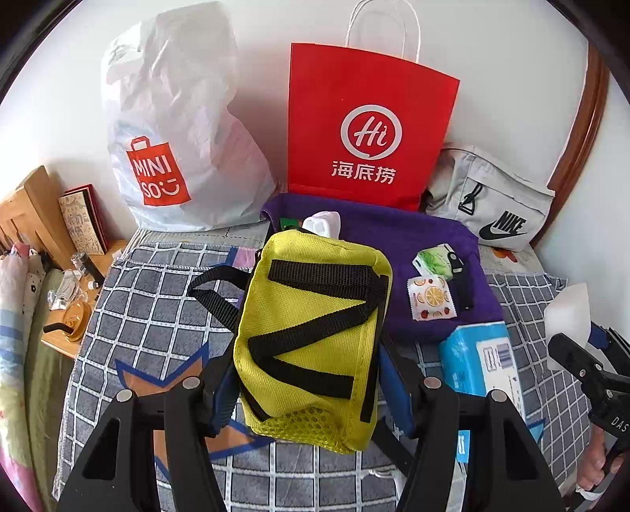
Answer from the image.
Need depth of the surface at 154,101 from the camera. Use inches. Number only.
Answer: 6.4
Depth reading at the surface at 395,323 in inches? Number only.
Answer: 9.8
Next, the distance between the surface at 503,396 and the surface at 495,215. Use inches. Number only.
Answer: 16.7
